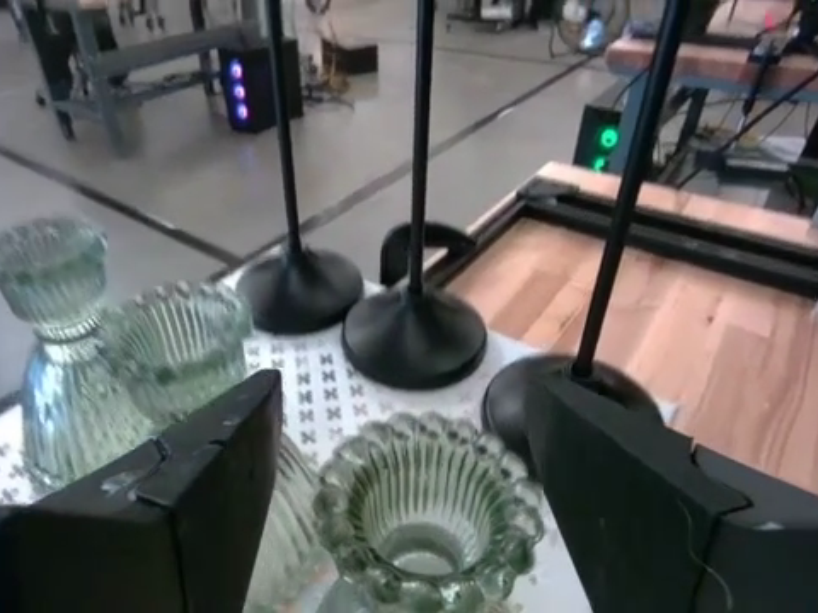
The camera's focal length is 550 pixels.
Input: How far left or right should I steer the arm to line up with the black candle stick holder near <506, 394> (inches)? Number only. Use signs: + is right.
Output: 2.1
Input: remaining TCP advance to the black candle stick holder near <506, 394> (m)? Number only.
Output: 0.110
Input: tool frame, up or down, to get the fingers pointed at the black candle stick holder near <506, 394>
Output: down
